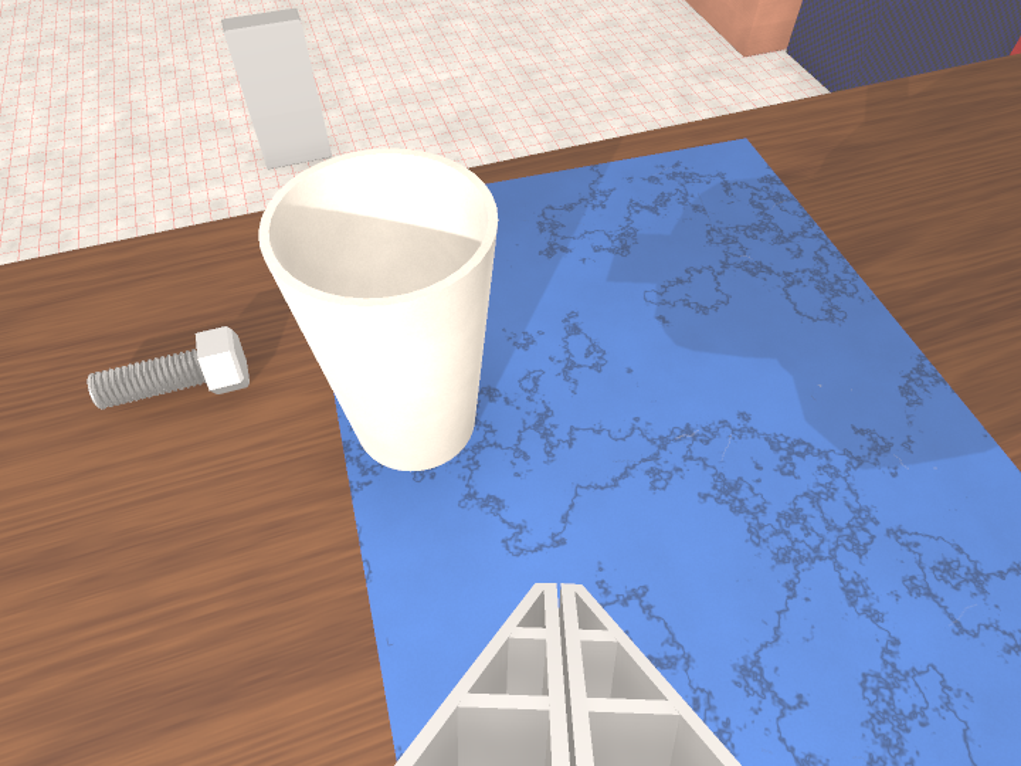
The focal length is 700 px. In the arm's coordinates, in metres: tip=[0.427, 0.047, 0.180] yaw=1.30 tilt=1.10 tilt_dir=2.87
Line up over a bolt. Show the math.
Bolt: pixel (176, 372)
Where the gripper would land if lowered straight down: (537, 722)
Error right in the picture ≈ -0.150 m
Error up in the picture ≈ 0.126 m
Picture right, in the arm's axes = (cos(yaw), sin(yaw)) = (cos(1.30), sin(1.30)) = (0.267, 0.964)
Picture up, in the arm's axes = (-sin(yaw), cos(yaw)) = (-0.964, 0.267)
Move = error right × picture right + error up × picture up = -0.150 × (0.267, 0.964) + 0.126 × (-0.964, 0.267) = (-0.162, -0.111) m
New position = tip + move = (0.427, 0.047) + (-0.162, -0.111) = (0.265, -0.064) m
Length of the move = √((-0.162)² + (-0.111)²) = 0.196 m
Lined up before the move (within 0.02 m)? 0.196 ≥ 0.02, so no
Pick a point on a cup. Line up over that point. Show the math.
Cup: pixel (383, 251)
Where the gripper would land if lowered straight down: (537, 722)
Error right in the picture ≈ -0.060 m
Error up in the picture ≈ 0.144 m
Picture right, in the arm's axes = (cos(yaw), sin(yaw)) = (cos(1.30), sin(1.30)) = (0.267, 0.964)
Picture up, in the arm's axes = (-sin(yaw), cos(yaw)) = (-0.964, 0.267)
Move = error right × picture right + error up × picture up = -0.060 × (0.267, 0.964) + 0.144 × (-0.964, 0.267) = (-0.155, -0.019) m
New position = tip + move = (0.427, 0.047) + (-0.155, -0.019) = (0.272, 0.028) m
Length of the move = √((-0.155)² + (-0.019)²) = 0.156 m
Lined up before the move (within 0.02 m)? 0.156 ≥ 0.02, so no
